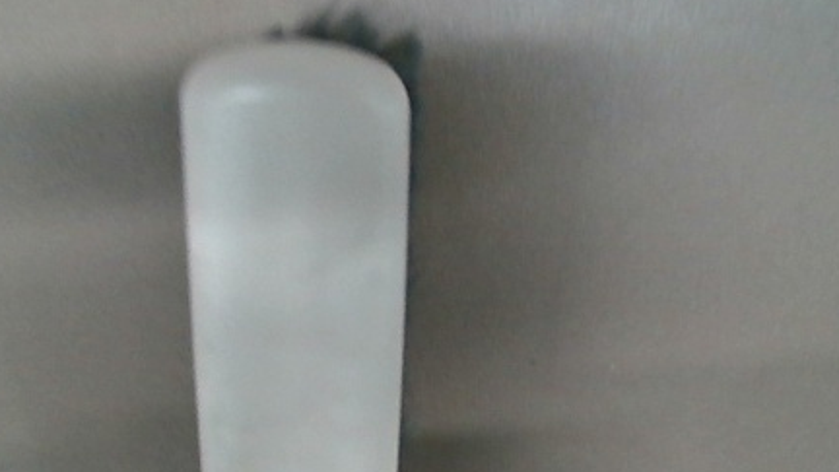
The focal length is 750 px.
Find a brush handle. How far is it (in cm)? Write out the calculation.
Location: (302, 395)
Edges: (197, 401), (401, 401)
Span in pixels = 401 − 197 = 204 px
True span ≈ 4.1 cm
Distance = focal length × true span ÷ span in pixels = 750 × 4.1 ÷ 204 = 15.1 cm
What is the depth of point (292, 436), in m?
0.14
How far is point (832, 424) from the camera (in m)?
0.18
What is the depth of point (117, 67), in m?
0.17
